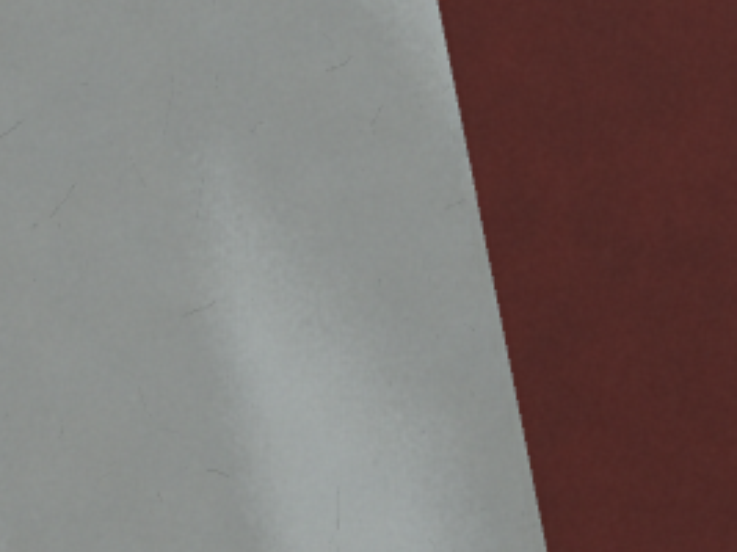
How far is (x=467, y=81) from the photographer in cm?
157.8

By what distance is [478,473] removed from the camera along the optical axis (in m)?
0.401

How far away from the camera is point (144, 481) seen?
290mm

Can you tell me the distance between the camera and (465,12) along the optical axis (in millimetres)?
1567

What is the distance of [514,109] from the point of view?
156.7 cm

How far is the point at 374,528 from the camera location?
1.166 ft
